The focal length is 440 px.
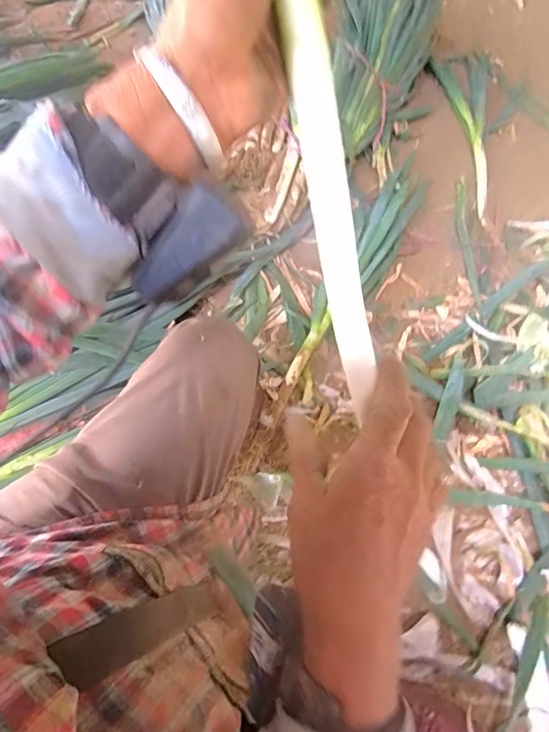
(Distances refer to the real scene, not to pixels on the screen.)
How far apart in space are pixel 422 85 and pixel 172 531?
5.515ft

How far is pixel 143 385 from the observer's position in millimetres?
438

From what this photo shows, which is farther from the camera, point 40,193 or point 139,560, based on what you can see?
point 139,560

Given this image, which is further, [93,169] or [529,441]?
[529,441]

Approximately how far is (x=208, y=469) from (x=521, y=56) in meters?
2.191

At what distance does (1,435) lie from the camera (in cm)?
71.1

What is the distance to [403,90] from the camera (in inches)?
52.76

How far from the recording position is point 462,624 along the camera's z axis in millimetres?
731

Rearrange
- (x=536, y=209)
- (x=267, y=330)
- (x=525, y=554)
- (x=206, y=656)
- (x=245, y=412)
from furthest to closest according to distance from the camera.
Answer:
(x=536, y=209) > (x=267, y=330) > (x=525, y=554) > (x=245, y=412) > (x=206, y=656)

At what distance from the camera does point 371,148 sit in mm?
1283

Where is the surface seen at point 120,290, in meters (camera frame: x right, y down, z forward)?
(-0.292, -0.142, 0.837)

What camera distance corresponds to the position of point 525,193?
127.5 cm

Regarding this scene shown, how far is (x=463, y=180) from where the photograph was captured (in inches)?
47.80

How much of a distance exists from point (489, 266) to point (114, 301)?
86.2cm

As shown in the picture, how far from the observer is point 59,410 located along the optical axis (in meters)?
0.774

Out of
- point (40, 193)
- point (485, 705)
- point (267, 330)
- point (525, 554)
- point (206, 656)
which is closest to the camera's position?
point (40, 193)

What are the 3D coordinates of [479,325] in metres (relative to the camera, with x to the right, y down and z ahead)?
(0.451, -0.089, 0.973)

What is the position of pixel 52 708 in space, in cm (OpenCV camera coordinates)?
(-9.2, 14.2, 18.3)

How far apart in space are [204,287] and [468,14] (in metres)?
1.848

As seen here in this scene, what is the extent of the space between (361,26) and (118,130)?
51.73 inches

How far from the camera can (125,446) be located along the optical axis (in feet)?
1.374

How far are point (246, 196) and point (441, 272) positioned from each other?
0.529m

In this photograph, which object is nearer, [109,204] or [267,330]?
[109,204]
